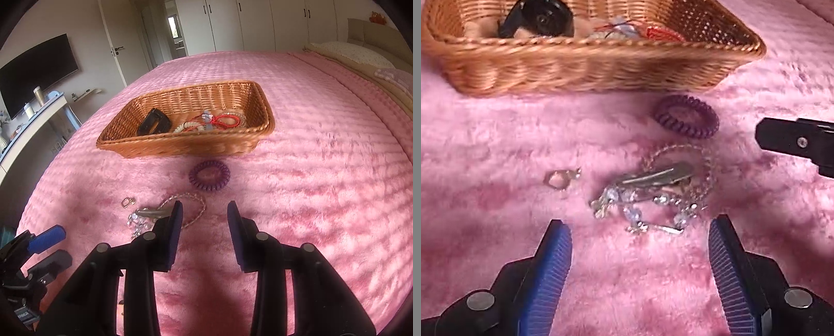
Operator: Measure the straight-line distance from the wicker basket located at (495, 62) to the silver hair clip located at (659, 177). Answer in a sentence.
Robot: The vector from the wicker basket located at (495, 62) to the silver hair clip located at (659, 177) has a length of 13.1 cm.
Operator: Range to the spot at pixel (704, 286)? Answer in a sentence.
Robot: From the viewpoint of this photo, the spot at pixel (704, 286) is 19.8 cm away.
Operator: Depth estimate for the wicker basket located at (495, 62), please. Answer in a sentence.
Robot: Relative to the camera, the wicker basket located at (495, 62) sits at a depth of 23.1 cm.
